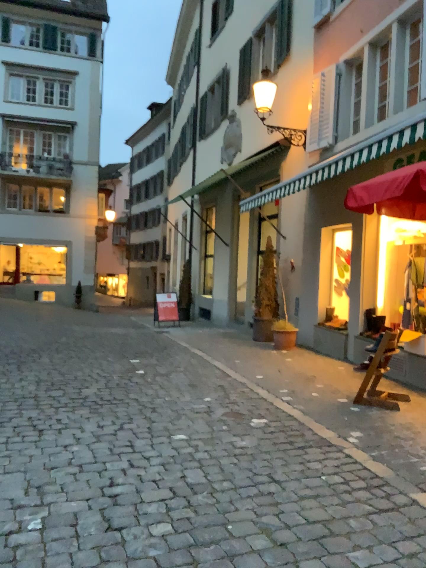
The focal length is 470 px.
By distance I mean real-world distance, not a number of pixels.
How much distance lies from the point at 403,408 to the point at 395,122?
2.68 m

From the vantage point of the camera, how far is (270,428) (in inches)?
159

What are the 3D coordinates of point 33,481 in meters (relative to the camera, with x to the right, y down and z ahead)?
(-1.08, 1.23, 2.85)

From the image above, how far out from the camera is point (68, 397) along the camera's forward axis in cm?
464

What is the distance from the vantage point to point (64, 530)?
7.70 feet

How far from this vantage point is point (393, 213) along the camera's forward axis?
330 cm

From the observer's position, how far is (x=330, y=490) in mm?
2902

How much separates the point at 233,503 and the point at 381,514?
32.9 inches

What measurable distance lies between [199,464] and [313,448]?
3.08ft

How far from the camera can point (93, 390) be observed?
493cm

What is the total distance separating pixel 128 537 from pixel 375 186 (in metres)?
2.49

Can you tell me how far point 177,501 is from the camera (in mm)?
2684

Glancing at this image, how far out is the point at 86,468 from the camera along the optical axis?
307 centimetres

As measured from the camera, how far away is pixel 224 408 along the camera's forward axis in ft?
14.9

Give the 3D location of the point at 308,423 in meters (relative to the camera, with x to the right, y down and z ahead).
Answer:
(0.85, 1.29, 4.18)

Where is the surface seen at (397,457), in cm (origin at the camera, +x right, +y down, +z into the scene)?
(136, 132, 348)
